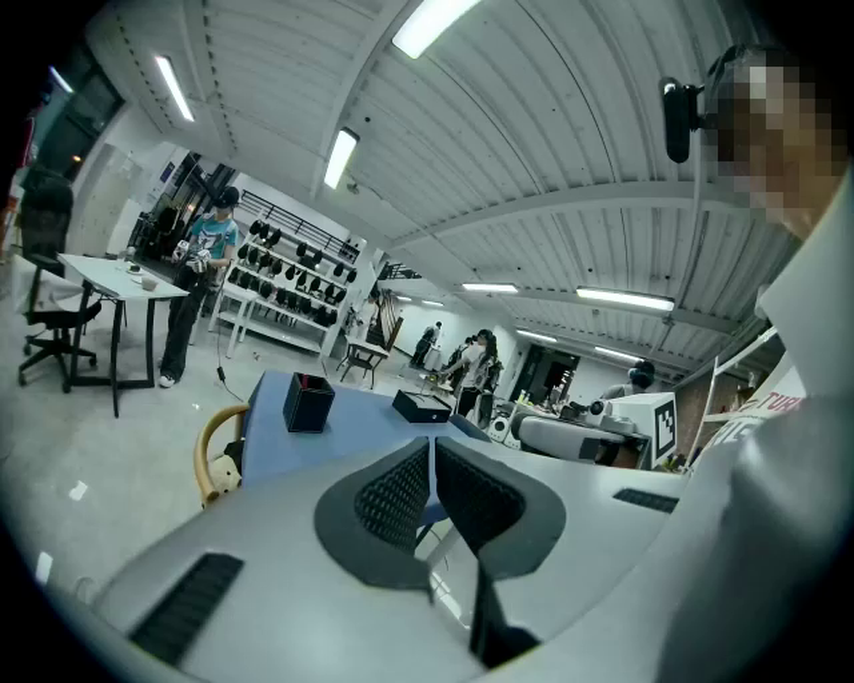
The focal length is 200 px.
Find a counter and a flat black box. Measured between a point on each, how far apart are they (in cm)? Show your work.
Counter: at (348, 435), depth ~ 50.0 cm
Flat black box: at (420, 407), depth ~ 76.1 cm
Gap in the image plane ~ 18.9 cm
Depth gap = 76.1 - 50.0 = 26.1 cm
Total distance = sqrt(gap in the image plane**2 + depth gap**2) = sqrt(18.9**2 + 26.1**2) = 32.2 cm
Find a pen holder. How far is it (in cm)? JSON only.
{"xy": [308, 402], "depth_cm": 40.3}
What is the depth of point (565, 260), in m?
2.348
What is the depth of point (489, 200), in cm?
202.2
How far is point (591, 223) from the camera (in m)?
1.541
